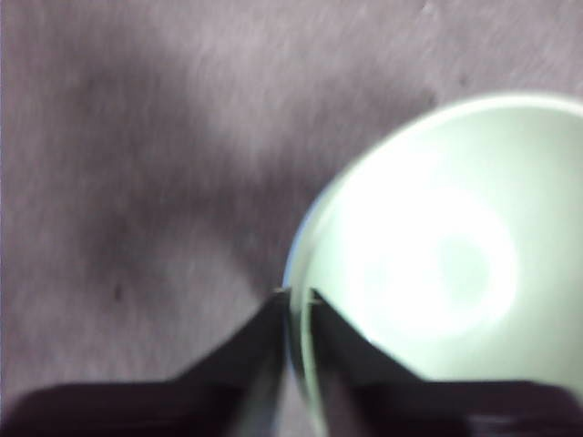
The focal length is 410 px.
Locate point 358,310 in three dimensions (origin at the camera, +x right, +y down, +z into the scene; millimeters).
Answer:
(24, 37, 166)

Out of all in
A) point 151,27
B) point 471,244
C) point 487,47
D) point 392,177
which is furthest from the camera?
point 487,47

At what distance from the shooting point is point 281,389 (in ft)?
0.403

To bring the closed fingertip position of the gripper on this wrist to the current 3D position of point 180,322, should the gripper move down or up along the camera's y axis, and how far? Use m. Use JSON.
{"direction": "down", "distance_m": 0.021}

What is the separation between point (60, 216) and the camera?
0.623 feet

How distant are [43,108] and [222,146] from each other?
85 millimetres

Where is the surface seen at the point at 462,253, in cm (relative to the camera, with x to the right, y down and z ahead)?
(6.9, 1.4, 17.3)

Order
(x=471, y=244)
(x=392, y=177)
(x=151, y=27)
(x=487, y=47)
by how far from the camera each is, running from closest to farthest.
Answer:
(x=392, y=177), (x=471, y=244), (x=151, y=27), (x=487, y=47)

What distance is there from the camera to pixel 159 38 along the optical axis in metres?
0.213

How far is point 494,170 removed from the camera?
15.6 centimetres

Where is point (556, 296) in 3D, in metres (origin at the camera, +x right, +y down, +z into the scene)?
(0.101, 0.030, 0.163)

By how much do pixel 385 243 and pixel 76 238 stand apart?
0.139 metres

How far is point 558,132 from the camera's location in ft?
0.451

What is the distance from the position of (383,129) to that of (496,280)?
100 mm

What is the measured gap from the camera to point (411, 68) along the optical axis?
23.8cm

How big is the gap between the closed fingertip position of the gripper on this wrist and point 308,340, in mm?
16

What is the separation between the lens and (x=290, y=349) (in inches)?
4.85

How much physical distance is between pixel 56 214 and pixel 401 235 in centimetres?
15.4

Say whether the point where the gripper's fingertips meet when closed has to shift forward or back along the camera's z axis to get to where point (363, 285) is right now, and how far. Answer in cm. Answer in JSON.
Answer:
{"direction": "forward", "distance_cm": 3.6}

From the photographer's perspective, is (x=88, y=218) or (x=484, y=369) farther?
(x=88, y=218)

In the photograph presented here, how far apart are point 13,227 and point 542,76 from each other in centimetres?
29.9

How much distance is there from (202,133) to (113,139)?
0.042m

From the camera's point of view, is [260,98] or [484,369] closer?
[484,369]

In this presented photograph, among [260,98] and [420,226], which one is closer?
[420,226]

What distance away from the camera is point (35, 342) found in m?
0.179

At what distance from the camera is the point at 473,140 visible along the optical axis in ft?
0.475

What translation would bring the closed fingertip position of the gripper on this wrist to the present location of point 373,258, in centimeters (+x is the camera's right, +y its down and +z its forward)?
(3.1, -1.1, 3.7)
